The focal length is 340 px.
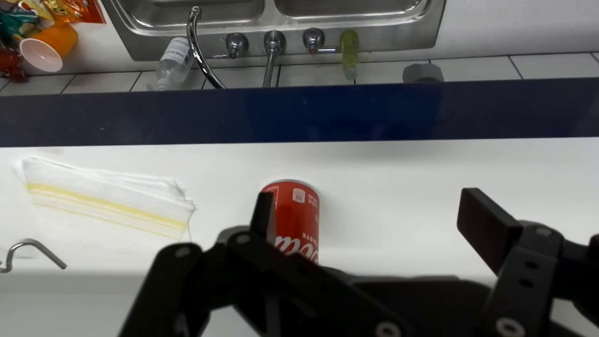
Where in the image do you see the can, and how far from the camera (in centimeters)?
[300,216], 27.8 centimeters

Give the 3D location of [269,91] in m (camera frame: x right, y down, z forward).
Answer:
(-0.031, -0.067, 0.315)

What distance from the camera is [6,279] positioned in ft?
1.665

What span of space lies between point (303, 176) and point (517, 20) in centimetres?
84.0

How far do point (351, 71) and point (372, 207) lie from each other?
0.577 meters

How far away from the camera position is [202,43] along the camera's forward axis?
2.993 feet

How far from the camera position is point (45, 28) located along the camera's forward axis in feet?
2.782

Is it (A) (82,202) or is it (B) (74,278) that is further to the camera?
(B) (74,278)

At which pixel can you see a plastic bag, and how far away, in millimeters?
(107, 201), 339 millimeters

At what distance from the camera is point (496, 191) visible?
0.300m

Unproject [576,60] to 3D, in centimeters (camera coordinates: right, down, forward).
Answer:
(70.5, -26.8, 87.9)

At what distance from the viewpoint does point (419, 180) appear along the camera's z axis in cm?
29.5

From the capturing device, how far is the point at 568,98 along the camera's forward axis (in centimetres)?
28.1

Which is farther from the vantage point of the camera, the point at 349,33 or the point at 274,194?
the point at 349,33

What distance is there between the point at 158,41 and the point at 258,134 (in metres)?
0.790

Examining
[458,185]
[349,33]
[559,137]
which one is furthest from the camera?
[349,33]

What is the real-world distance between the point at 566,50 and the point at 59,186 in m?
1.131

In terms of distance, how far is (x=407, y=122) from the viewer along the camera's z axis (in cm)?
27.3

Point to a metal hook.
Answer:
(50, 254)

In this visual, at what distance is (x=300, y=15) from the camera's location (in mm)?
865
